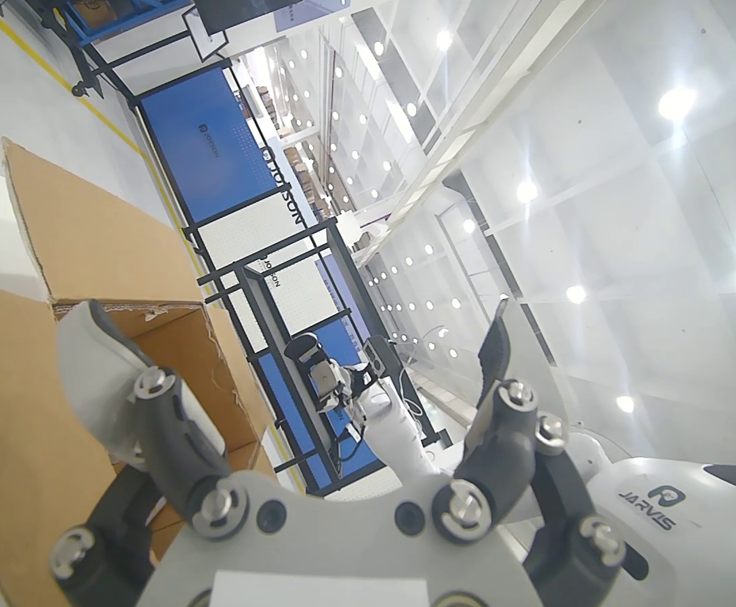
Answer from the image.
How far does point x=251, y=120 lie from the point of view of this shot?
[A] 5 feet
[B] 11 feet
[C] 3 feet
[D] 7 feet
[B]
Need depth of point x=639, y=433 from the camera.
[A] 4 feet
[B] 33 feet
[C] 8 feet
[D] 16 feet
[D]
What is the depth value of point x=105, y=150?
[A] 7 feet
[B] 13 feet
[A]
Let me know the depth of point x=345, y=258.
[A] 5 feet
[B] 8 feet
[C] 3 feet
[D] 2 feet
[C]
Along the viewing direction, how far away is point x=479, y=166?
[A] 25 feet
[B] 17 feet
[B]
